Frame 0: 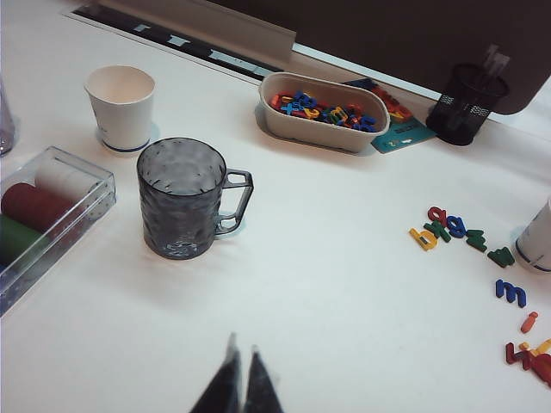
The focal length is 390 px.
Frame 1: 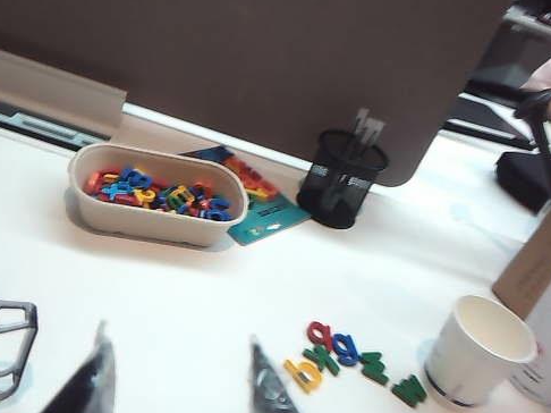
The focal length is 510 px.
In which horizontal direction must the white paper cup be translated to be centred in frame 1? Left
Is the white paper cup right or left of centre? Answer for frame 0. Left
